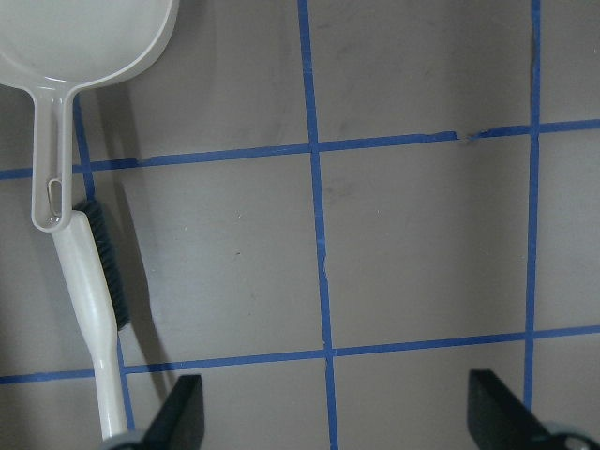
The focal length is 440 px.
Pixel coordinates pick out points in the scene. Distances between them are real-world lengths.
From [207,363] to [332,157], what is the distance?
281 mm

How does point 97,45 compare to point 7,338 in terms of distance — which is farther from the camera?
point 7,338

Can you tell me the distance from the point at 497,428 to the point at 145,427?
0.509m

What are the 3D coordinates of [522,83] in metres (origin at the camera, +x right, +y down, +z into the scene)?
(0.235, -0.151, 0.460)

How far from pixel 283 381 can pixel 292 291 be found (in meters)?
0.114

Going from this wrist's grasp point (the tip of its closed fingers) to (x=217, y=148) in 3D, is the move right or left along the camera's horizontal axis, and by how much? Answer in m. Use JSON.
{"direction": "left", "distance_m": 0.102}

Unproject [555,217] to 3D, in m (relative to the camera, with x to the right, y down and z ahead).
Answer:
(0.286, -0.010, 0.489)

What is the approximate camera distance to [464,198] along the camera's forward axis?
483 mm

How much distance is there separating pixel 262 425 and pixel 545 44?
535mm

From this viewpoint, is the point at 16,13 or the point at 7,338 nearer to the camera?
the point at 16,13

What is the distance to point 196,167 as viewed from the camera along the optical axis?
0.471 metres

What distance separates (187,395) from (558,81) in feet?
1.623

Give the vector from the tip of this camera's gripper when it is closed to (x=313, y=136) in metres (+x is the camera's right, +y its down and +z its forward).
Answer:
(0.001, -0.154, 0.306)

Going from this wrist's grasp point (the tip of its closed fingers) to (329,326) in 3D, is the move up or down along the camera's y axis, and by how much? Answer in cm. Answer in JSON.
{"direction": "down", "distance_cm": 6.0}

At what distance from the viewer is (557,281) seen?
1.654 feet

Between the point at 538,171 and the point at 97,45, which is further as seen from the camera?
the point at 538,171

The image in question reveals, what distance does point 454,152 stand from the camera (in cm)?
47.3

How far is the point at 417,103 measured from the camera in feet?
1.516

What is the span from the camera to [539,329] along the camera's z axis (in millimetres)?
515

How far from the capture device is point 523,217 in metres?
0.489

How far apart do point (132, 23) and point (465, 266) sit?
0.442 metres

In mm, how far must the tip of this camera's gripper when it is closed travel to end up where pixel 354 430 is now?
427

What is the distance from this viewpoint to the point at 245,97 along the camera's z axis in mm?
458

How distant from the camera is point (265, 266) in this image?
19.44 inches

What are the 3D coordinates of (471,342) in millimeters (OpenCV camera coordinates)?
(202, 138, 517)
